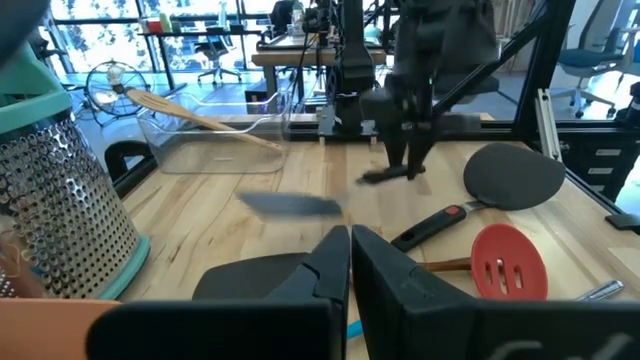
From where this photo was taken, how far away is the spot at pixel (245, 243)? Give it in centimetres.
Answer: 41.2 cm
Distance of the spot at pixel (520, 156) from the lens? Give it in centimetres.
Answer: 48.2 cm
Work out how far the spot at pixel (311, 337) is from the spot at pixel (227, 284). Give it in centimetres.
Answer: 29.5 cm
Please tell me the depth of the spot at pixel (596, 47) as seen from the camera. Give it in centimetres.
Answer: 307.2 cm
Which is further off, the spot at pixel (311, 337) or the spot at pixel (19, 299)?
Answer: the spot at pixel (19, 299)
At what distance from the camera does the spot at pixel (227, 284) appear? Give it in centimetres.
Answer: 30.6 cm
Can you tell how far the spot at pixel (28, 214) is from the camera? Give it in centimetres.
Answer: 25.3 cm
